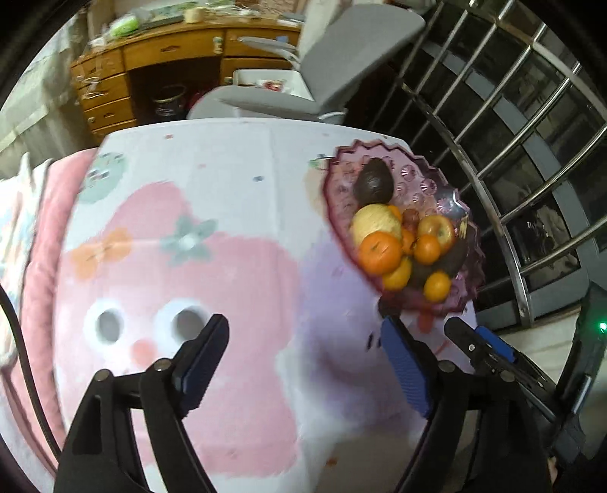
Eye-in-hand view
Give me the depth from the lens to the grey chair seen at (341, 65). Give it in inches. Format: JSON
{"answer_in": 17.9}
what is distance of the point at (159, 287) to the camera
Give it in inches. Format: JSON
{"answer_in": 9.2}
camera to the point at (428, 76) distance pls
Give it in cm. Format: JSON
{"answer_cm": 45.0}
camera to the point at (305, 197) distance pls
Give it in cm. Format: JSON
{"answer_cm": 32.7}
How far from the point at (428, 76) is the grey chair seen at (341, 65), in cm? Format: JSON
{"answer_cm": 26.4}
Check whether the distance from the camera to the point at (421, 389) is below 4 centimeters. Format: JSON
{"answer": false}
